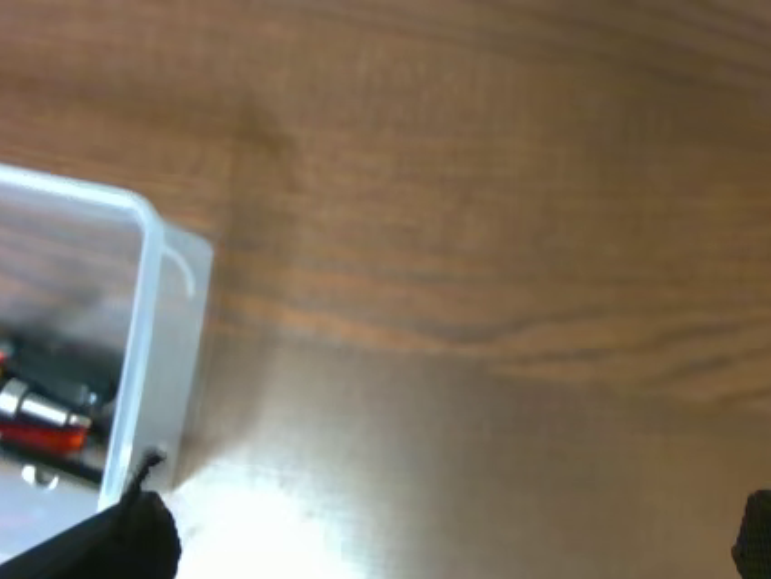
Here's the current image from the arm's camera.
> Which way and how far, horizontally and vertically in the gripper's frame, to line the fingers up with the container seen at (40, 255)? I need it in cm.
25.2 centimetres left / 3.8 centimetres down
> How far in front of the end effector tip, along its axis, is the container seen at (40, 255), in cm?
about 26.7 centimetres
